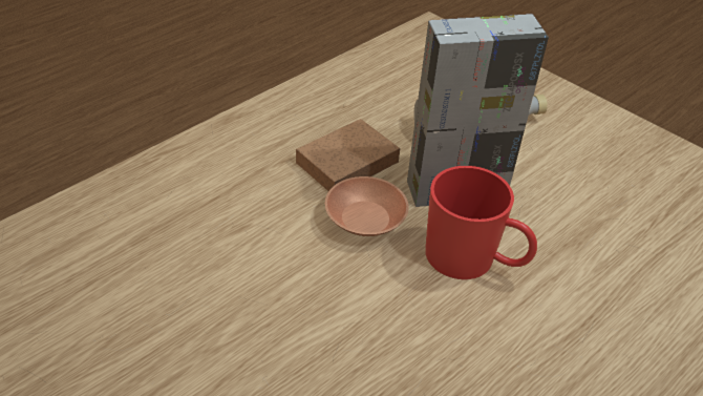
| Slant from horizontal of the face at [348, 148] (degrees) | 0 |
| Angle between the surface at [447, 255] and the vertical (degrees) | 3 |
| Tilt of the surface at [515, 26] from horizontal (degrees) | 0 |
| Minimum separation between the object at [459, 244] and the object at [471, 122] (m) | 0.042 |
